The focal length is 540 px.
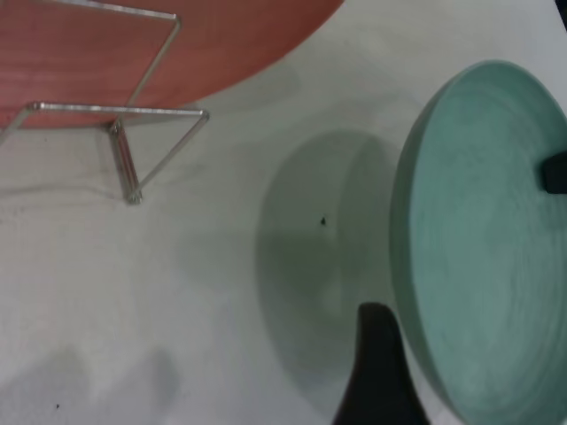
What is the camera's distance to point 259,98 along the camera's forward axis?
33.4 cm

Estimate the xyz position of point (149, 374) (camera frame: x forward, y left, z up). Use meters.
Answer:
(0.252, 0.065, -0.072)

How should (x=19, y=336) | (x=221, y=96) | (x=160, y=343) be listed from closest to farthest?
(x=19, y=336)
(x=160, y=343)
(x=221, y=96)

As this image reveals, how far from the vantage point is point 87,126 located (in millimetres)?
264

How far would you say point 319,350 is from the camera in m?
0.313

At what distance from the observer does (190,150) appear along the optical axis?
29.6cm

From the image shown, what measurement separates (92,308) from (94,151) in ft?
0.247

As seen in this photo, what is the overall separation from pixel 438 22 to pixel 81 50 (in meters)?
0.345

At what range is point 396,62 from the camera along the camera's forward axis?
42.8 centimetres

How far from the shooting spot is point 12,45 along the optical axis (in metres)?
0.218

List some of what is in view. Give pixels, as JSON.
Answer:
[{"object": "plate", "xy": [483, 240]}]

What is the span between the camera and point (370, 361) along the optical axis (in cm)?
9.9

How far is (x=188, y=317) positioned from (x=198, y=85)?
0.117 meters

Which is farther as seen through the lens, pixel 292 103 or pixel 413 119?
pixel 413 119

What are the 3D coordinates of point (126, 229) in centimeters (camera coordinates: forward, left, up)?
(26.3, 7.9, -0.5)

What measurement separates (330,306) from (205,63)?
0.516ft

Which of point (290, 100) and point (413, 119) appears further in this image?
point (413, 119)

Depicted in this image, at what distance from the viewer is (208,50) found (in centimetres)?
25.9
